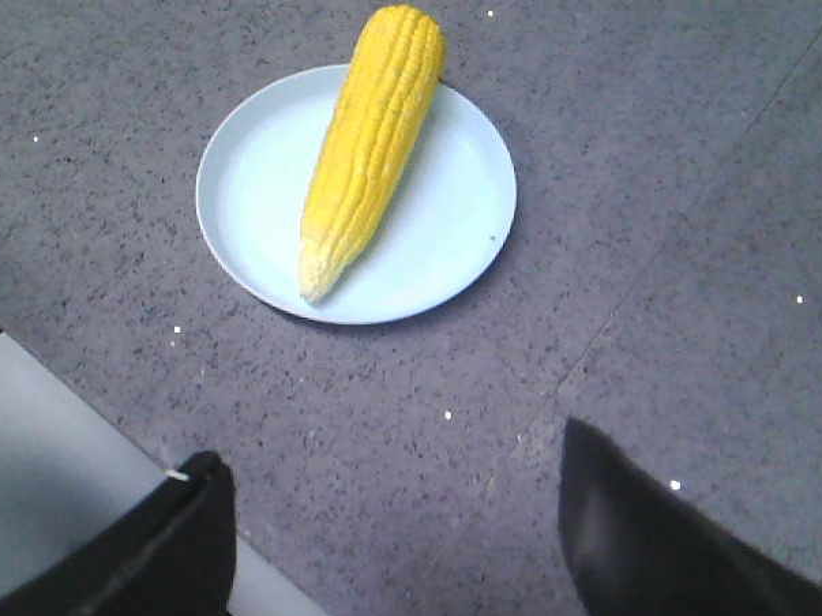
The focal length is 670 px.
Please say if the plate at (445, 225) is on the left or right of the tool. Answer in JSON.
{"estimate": "right"}

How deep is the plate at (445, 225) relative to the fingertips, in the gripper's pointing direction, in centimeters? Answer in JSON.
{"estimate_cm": 29.1}

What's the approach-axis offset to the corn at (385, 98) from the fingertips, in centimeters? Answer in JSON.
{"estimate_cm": 28.6}

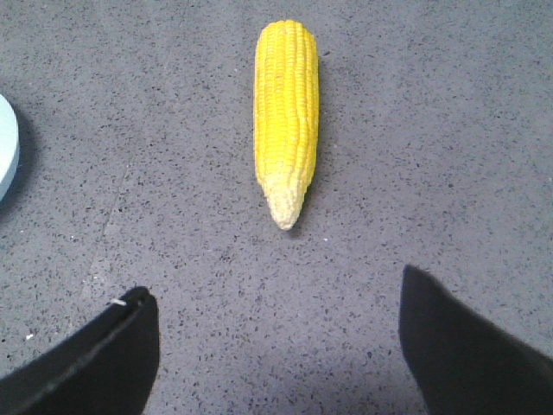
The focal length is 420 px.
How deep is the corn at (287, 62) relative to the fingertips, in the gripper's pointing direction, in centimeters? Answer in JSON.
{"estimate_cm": 23.2}

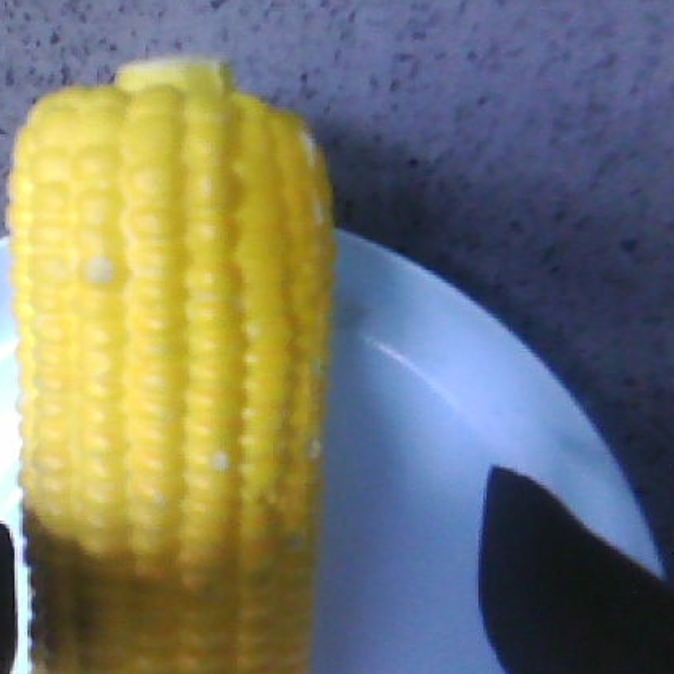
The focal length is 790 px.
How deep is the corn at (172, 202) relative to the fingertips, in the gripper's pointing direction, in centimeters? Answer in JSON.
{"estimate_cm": 0.7}

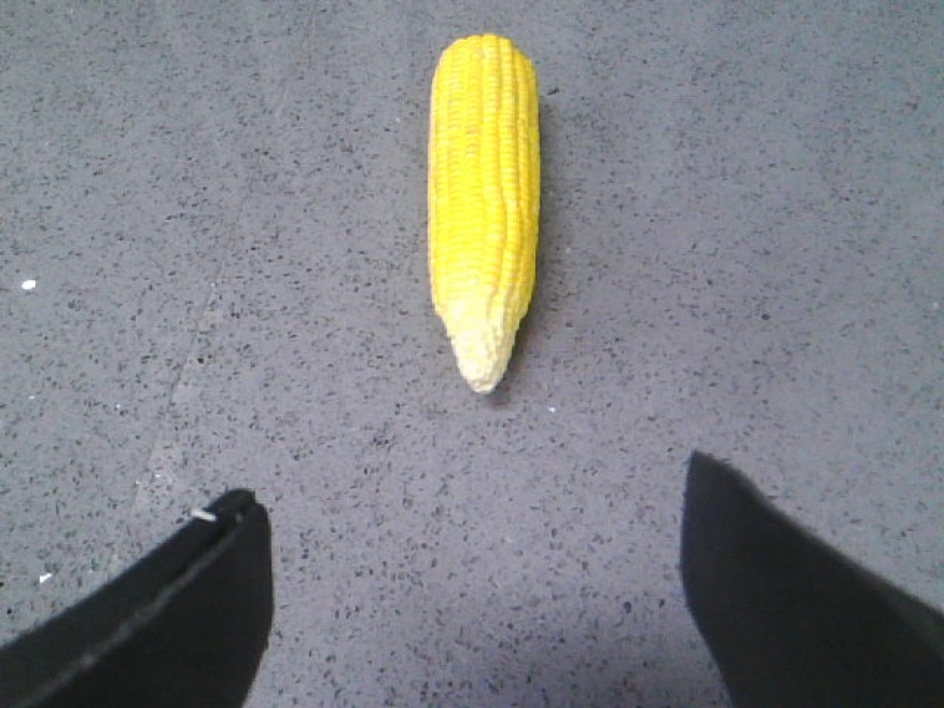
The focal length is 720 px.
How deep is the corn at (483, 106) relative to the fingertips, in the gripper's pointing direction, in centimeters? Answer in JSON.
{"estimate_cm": 23.2}

